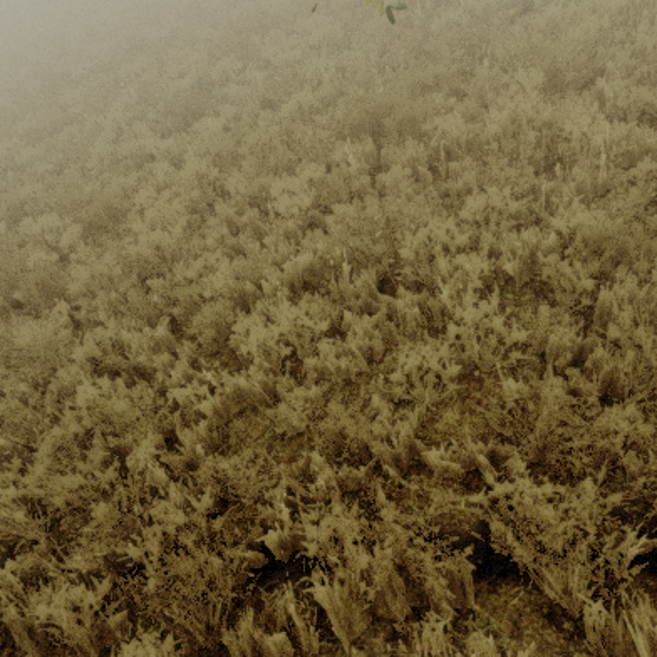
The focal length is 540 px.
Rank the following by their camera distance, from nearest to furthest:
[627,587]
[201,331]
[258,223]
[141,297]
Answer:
[627,587], [201,331], [141,297], [258,223]

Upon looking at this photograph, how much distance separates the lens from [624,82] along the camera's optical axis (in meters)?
6.26

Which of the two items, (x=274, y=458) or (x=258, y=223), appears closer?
(x=274, y=458)

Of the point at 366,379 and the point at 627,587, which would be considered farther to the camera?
the point at 366,379

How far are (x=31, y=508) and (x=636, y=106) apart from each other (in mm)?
7205

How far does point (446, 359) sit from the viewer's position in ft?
13.3

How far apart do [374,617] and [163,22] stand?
16.7 metres

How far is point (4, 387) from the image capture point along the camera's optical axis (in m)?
5.17

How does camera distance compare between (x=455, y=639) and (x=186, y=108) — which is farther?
(x=186, y=108)

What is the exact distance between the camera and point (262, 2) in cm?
1353

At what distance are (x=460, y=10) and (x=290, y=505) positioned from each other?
798 cm

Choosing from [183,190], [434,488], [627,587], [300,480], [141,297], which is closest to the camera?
[627,587]

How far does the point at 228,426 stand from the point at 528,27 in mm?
6956

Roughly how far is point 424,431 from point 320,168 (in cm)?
360

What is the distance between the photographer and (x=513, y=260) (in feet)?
16.0

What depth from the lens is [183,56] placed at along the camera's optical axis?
11.3 meters

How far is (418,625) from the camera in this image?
2830mm

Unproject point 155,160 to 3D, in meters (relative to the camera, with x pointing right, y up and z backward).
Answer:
(-2.97, 2.85, -8.76)

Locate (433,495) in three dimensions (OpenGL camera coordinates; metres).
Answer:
(0.63, -1.06, -3.54)

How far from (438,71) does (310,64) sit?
2150mm

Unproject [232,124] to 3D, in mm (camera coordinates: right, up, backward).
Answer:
(-1588, 3235, -8433)

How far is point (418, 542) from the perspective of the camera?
9.81ft

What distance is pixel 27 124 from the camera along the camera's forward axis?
443 inches
